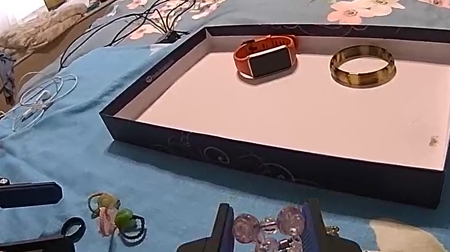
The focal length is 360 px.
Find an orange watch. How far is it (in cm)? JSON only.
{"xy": [265, 56], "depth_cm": 34.6}
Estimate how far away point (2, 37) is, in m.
1.828
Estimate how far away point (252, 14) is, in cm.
65.1
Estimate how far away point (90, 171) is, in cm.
30.0
